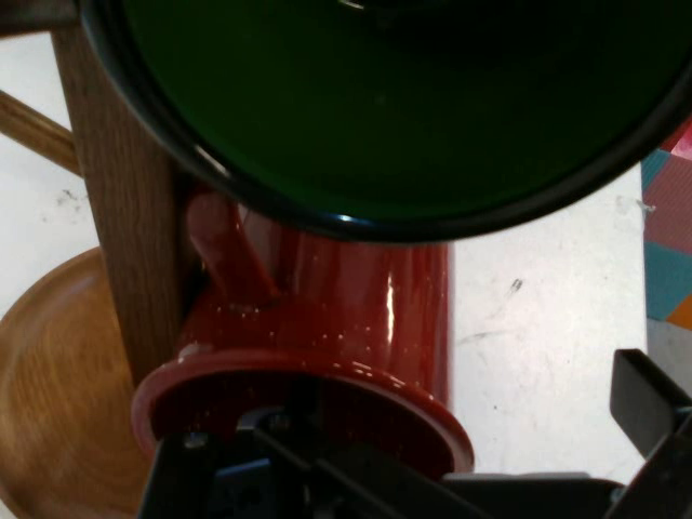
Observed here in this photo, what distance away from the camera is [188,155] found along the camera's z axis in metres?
0.102

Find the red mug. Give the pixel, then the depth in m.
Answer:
(324, 324), 0.169 m

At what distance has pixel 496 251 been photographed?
36.2 cm

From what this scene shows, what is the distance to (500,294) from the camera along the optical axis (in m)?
0.345

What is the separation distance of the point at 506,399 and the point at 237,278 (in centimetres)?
18.3

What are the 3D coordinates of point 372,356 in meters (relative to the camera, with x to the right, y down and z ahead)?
(0.006, 0.025, 0.165)

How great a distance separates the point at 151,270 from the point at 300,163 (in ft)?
0.307

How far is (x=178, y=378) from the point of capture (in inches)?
6.71

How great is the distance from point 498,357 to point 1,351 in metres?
0.223

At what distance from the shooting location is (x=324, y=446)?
4.78 inches

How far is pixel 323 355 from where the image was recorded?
0.530 ft

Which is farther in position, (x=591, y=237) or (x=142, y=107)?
(x=591, y=237)

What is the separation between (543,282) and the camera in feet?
1.159

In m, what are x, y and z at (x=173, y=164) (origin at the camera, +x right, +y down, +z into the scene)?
(-0.041, -0.022, 0.156)

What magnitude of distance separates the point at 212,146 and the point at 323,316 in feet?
0.255

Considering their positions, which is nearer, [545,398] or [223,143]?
[223,143]

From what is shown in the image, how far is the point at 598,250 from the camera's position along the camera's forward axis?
0.372 metres

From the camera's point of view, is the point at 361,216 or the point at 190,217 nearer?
the point at 361,216
